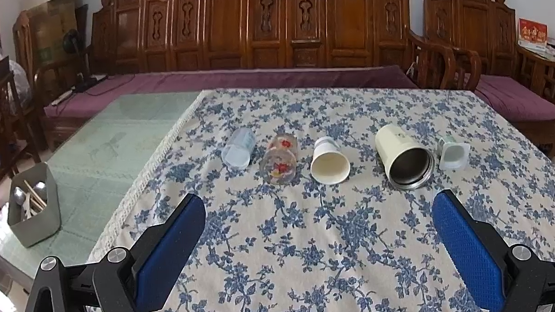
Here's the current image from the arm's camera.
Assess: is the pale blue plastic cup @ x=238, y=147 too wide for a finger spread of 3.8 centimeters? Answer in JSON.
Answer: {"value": true}
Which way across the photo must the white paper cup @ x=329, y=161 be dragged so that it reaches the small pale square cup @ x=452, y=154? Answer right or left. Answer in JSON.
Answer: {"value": "right"}
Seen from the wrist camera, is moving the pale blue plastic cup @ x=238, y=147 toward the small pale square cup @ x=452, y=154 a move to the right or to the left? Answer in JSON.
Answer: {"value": "right"}
